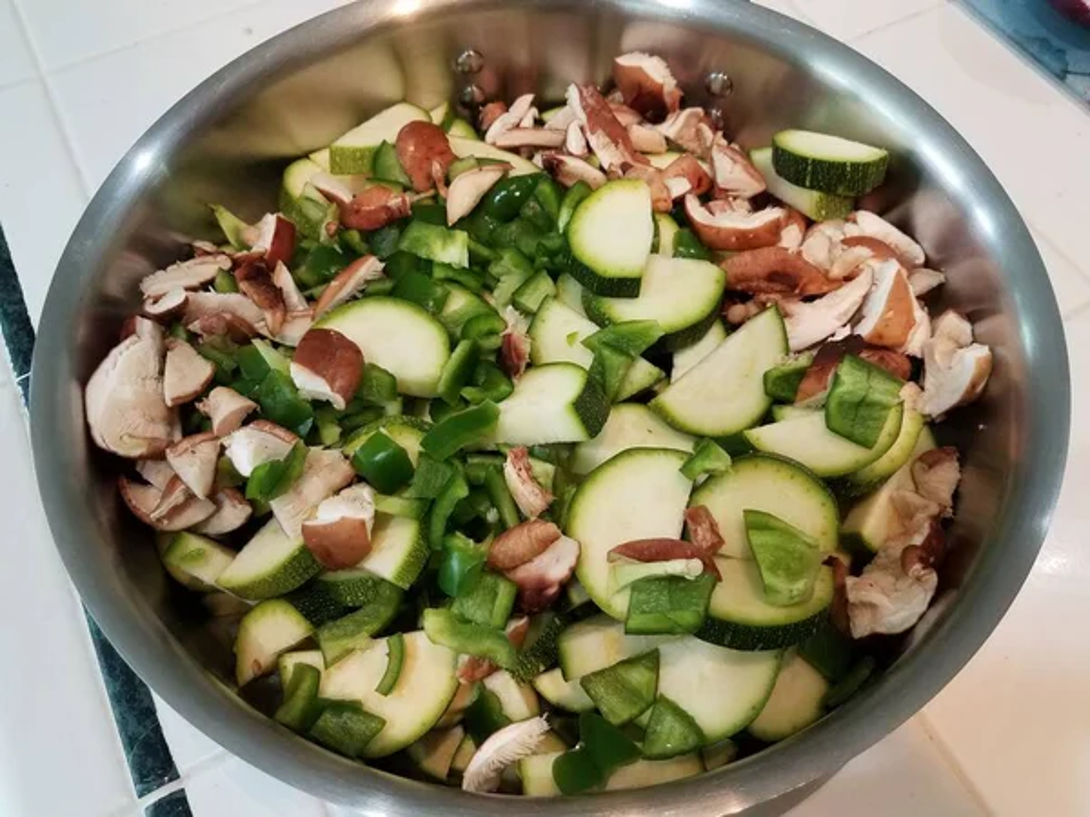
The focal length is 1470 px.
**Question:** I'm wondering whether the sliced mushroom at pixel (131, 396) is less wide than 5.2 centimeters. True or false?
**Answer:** True

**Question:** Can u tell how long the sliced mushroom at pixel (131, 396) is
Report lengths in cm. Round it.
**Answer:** 4 centimeters

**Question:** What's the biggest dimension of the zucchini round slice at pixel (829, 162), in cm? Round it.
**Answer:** 4 centimeters

